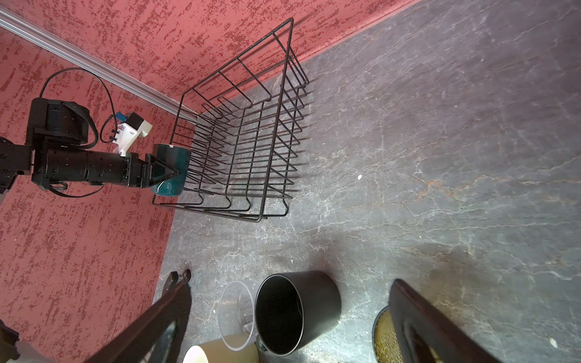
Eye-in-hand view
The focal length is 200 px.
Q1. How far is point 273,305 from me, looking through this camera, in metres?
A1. Somewhere near 0.294 m.

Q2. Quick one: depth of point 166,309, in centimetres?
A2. That's 7.9 cm.

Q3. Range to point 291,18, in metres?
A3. I'd say 0.353 m.

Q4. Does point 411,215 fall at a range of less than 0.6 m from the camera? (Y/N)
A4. Y

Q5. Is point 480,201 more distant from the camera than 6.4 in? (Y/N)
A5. Y

